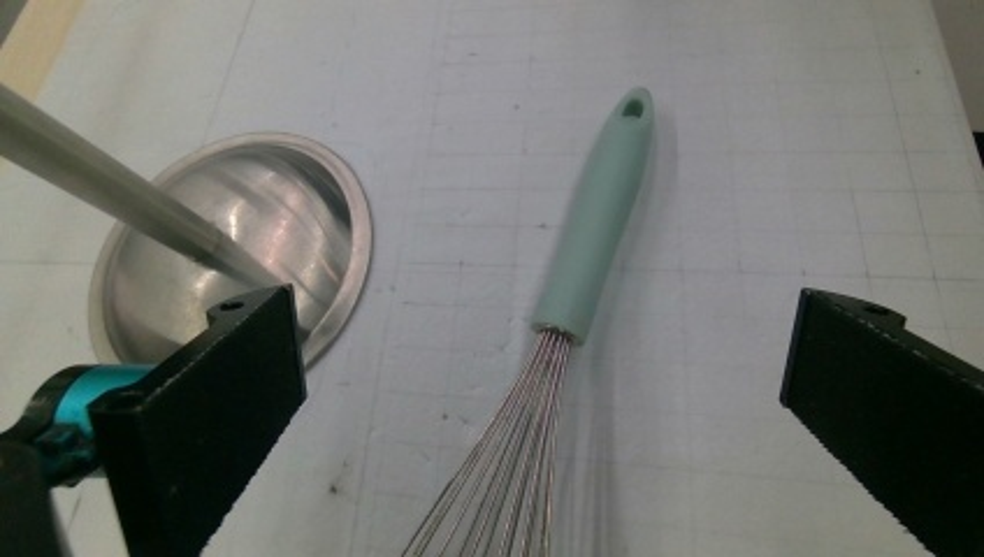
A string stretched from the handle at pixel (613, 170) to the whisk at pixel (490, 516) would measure 15 cm.
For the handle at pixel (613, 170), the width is 2 cm.
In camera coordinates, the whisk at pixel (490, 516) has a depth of 19 cm.
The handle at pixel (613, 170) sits 21 cm from the camera.
